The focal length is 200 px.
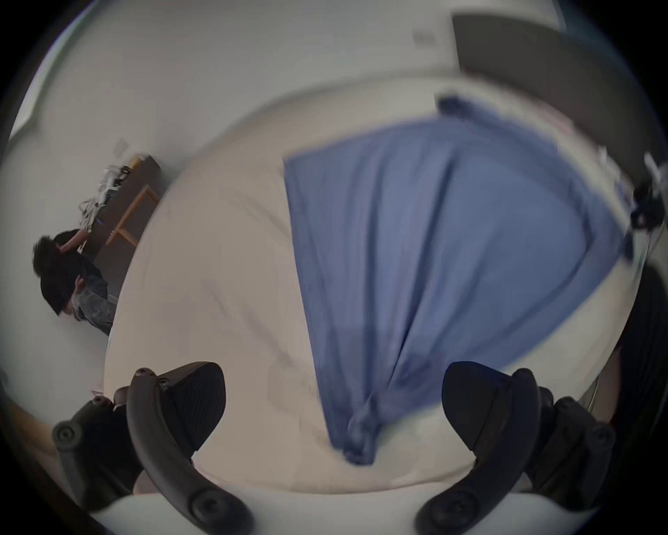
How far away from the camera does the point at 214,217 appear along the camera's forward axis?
398mm

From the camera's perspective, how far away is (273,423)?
0.166 m

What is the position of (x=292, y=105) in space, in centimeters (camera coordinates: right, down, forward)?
(-23.4, -90.8, 84.5)

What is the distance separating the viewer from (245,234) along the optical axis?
0.327 m

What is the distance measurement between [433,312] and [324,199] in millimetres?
239

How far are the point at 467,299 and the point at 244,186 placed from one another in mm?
499

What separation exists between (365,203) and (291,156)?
0.294 meters

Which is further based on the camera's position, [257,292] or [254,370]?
[257,292]

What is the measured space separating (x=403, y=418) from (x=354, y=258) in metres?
0.186

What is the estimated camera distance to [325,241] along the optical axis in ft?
0.887

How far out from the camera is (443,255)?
0.683ft

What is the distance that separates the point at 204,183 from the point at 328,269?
2.088 ft

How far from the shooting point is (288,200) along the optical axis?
1.118 ft

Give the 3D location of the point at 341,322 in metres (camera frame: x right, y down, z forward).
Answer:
(0.008, 0.058, 0.208)

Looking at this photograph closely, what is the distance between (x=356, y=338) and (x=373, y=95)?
3.156 feet

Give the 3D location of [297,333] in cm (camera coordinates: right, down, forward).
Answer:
(-4.2, 7.4, 21.5)

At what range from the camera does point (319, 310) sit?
22.2cm

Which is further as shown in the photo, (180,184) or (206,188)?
(180,184)

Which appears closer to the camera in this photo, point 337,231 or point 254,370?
point 254,370

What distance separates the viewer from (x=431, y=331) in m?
0.171

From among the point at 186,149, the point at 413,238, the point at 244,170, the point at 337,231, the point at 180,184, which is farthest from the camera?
the point at 186,149

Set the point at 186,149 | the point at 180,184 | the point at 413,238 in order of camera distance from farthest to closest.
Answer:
the point at 186,149 → the point at 180,184 → the point at 413,238

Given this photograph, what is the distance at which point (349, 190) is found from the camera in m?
0.311
